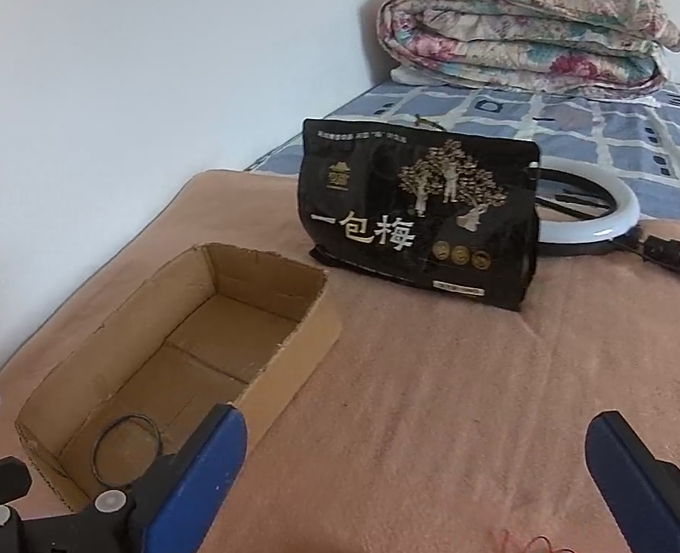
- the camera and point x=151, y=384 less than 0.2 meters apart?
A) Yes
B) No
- B)
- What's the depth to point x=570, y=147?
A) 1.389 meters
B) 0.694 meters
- B)
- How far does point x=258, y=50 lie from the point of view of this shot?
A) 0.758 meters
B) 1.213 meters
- A)
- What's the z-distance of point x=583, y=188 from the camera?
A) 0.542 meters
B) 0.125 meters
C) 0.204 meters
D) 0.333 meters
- A)
